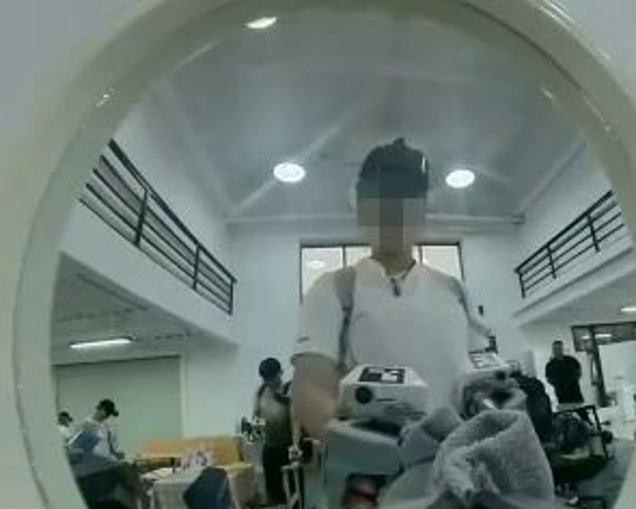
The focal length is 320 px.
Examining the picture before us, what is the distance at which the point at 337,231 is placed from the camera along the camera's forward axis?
22.405 ft

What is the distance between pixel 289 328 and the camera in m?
6.186

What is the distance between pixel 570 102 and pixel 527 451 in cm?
31.7

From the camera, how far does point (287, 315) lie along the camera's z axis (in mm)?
6297

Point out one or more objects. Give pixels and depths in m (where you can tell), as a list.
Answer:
- glass [514, 85]
- cloth [492, 454]: 0.084 m

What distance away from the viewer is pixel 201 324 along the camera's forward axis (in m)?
5.225

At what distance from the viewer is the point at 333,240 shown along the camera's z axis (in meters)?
6.763

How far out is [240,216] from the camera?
6.992m

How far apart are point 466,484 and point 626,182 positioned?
282mm

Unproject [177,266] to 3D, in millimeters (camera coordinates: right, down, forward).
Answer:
(-1988, 113, 4938)

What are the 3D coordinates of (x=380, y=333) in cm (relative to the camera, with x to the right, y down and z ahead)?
(12.1, 15.7, 64.9)

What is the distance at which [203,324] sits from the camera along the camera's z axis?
527.9 centimetres

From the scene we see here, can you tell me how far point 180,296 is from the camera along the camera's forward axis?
15.594 ft
